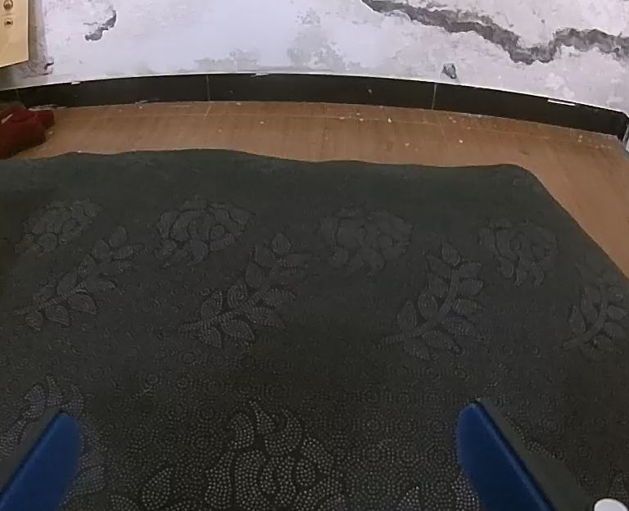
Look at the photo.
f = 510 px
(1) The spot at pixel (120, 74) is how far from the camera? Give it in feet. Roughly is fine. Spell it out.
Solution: five feet
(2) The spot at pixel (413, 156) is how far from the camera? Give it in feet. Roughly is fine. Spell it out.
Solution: five feet
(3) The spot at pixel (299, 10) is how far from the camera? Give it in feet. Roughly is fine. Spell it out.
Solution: five feet
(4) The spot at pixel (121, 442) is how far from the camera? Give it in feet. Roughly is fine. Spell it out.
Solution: one foot
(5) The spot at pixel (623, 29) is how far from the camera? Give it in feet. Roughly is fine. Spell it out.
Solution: five feet
